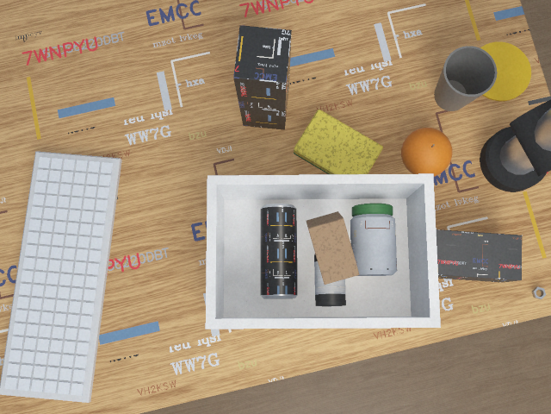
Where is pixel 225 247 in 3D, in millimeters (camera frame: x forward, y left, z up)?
(924, 74, -60)

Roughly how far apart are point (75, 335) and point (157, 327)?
0.385 ft

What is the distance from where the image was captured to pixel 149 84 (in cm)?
96.9

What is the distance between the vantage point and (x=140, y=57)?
0.98 m

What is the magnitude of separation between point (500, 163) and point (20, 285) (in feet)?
2.38

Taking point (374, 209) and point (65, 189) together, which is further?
point (65, 189)

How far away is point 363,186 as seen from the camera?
2.754 feet

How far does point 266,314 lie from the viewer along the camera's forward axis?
2.979 ft

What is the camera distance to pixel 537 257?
92.2 centimetres

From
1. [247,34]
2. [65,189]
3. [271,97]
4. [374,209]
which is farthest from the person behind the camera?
[65,189]

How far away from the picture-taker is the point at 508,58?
3.175 feet

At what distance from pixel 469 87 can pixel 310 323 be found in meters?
0.44

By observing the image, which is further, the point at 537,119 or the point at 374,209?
the point at 374,209

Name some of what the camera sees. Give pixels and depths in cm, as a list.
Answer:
- box [332,247]: 77.8 cm
- keyboard [61,278]: 90.4 cm

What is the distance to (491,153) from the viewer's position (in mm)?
912

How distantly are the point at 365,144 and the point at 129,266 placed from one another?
15.62 inches

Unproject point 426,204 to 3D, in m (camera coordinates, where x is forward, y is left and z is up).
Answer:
(0.814, -0.199, 0.003)

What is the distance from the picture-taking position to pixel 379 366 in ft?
5.94
